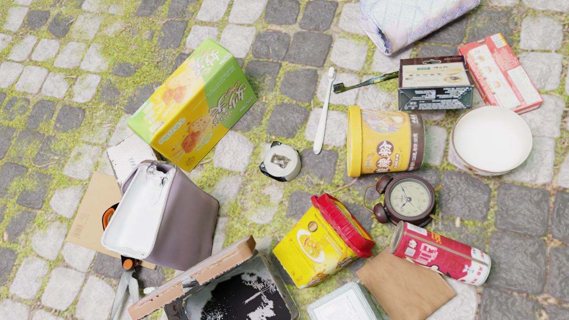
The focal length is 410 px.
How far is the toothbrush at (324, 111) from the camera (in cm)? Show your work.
Edge pixels: (333, 67), (316, 154)
Real span across the view ≈ 16.7 cm
Span in the image = √((333 − 316)² + (154 − 67)²) = 89 px
Distance from the camera = focal length × real span / span in the image = 410 × 16.7 / 89 = 76.9 cm
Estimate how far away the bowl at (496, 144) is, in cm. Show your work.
Edge pixels: (450, 139), (532, 139)
Real span across the view ≈ 13.1 cm
Span in the image = 532 − 450 = 82 px
Distance from the camera = focal length × real span / span in the image = 410 × 13.1 / 82 = 65.5 cm
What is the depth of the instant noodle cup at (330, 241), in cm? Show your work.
Edge pixels: (283, 268), (354, 217)
Real span across the view ≈ 13.7 cm
Span in the image = √((354 − 283)² + (268 − 217)²) = 87 px
Distance from the camera = focal length × real span / span in the image = 410 × 13.7 / 87 = 64.6 cm
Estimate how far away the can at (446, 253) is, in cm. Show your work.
Edge pixels: (392, 236), (489, 273)
Real span across the view ≈ 15.3 cm
Span in the image = √((489 − 392)² + (273 − 236)²) = 104 px
Distance from the camera = focal length × real span / span in the image = 410 × 15.3 / 104 = 60.3 cm
